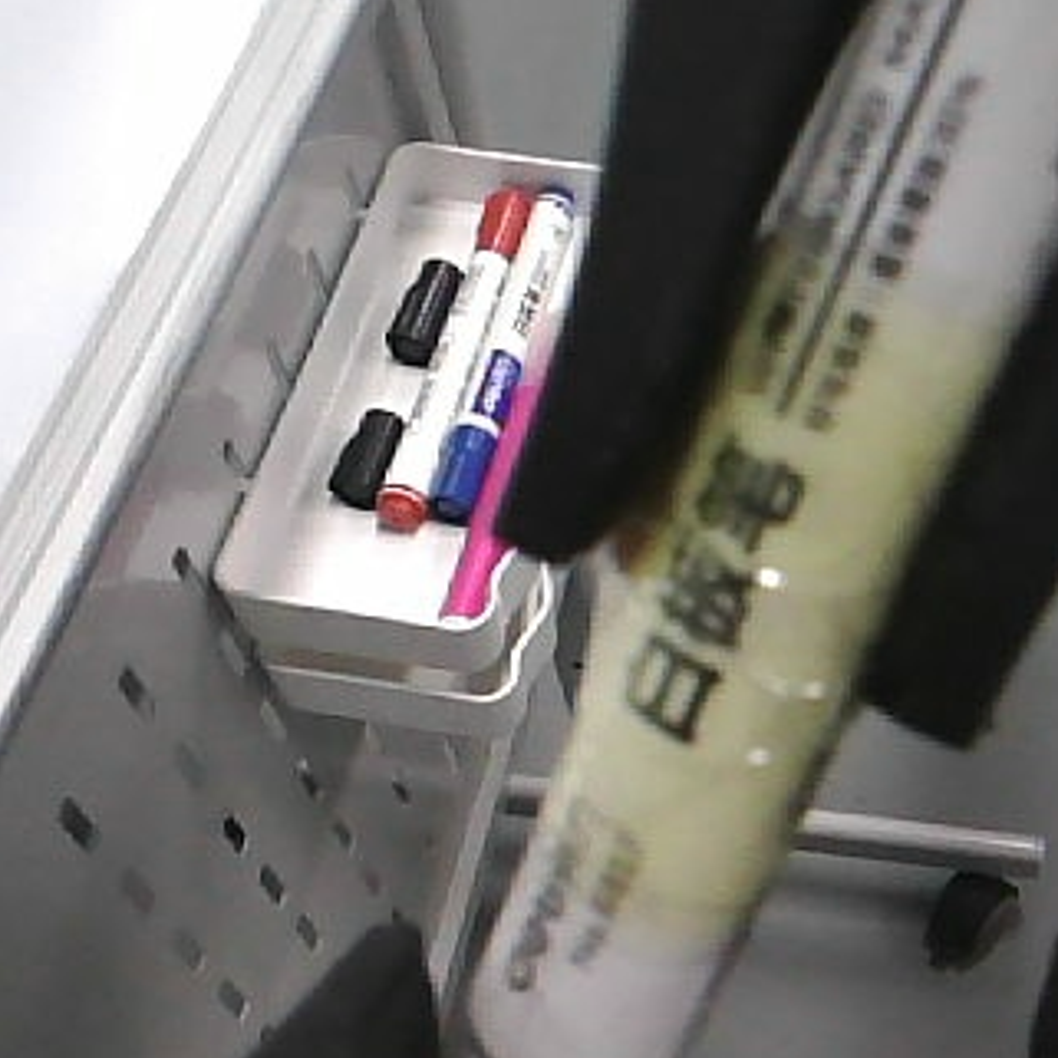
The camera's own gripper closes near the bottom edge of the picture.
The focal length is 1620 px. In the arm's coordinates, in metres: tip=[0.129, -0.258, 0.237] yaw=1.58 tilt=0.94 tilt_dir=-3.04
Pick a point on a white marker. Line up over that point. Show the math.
White marker: pixel (706, 687)
Going straight down, the gripper lands at: (731, 1045)
Gap right in the picture: about 0.001 m
Gap up in the picture: about 0.012 m
Picture right, in the arm's axes = (cos(yaw), sin(yaw)) = (cos(1.58), sin(1.58)) = (-0.009, 1.000)
Picture up, in the arm's axes = (-sin(yaw), cos(yaw)) = (-1.000, -0.009)
Move = gap right * picture right + gap up * picture up = 0.001 * (-0.009, 1.000) + 0.012 * (-1.000, -0.009) = (-0.012, 0.001) m
New position = tip + move = (0.129, -0.258) + (-0.012, 0.001) = (0.117, -0.257) m
Length of the move = sqrt((-0.012)^2 + 0.001^2) = 0.012 m
Lined up to begin with (within 0.02 m)? 0.012 < 0.02, so yes
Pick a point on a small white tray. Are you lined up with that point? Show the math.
Small white tray: pixel (357, 558)
Going straight down, the gripper lands at: (731, 1045)
Gap right in the picture: about -0.149 m
Gap up in the picture: about 0.249 m
Picture right, in the arm's axes = (cos(yaw), sin(yaw)) = (cos(1.58), sin(1.58)) = (-0.009, 1.000)
Picture up, in the arm's axes = (-sin(yaw), cos(yaw)) = (-1.000, -0.009)
Move = gap right * picture right + gap up * picture up = -0.149 * (-0.009, 1.000) + 0.249 * (-1.000, -0.009) = (-0.248, -0.151) m
New position = tip + move = (0.129, -0.258) + (-0.248, -0.151) = (-0.119, -0.409) m
Length of the move = sqrt((-0.248)^2 + (-0.151)^2) = 0.290 m
Lined up (within 0.02 m)? 0.290 >= 0.02, so no
